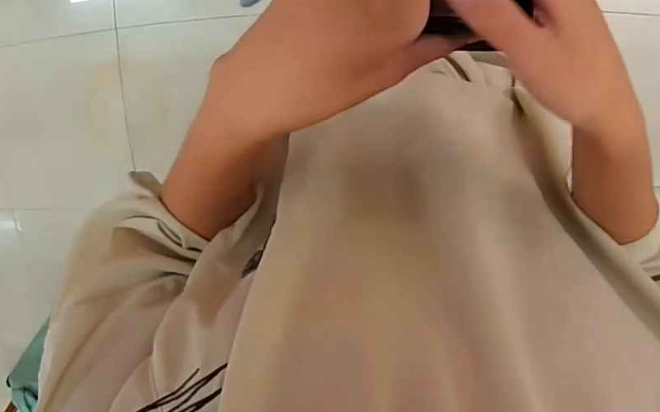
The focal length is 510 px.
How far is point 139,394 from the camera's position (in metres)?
0.22

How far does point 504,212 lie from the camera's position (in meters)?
0.35

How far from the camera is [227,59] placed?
246mm

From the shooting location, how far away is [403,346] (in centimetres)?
23.2

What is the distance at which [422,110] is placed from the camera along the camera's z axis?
0.43m

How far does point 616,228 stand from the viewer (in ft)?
1.02

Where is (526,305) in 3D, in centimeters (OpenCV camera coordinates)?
(10.5, 5.6, 26.3)

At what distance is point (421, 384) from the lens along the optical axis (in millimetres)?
213

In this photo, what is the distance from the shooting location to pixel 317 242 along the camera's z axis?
0.30 metres

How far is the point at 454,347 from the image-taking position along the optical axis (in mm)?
233
